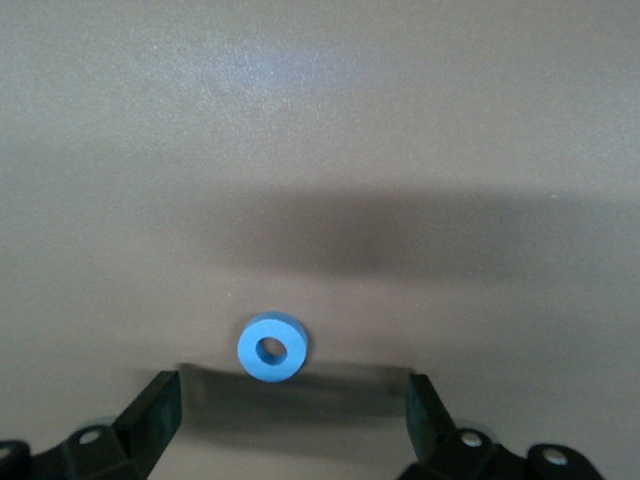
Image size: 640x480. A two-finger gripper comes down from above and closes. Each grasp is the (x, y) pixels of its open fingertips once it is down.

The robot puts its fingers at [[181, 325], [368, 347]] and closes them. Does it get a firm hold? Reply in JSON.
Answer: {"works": true}

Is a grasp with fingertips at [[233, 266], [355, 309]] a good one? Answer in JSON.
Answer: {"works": false, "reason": "misses"}

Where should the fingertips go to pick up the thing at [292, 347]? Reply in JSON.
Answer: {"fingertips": [[215, 323], [332, 366]]}

